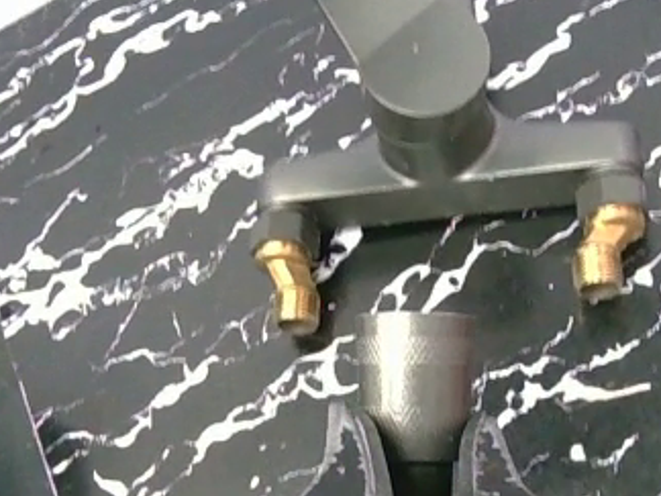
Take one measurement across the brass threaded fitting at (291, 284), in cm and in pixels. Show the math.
True span: about 4.2 cm
Endpoints: (277, 242), (308, 333)
Span in pixels = sqrt((308 - 277)^2 + (333 - 242)^2) = 96 px
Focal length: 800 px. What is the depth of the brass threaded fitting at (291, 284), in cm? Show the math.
Depth = focal length * true span / span in pixels = 800 * 4.2 / 96 = 35.0 cm
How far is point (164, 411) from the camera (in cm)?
35.9
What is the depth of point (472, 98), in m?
0.300
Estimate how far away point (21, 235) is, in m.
0.437
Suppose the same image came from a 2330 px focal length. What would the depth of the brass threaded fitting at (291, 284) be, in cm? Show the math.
Depth = focal length * true span / span in pixels = 2330 * 4.2 / 96 = 101.9 cm
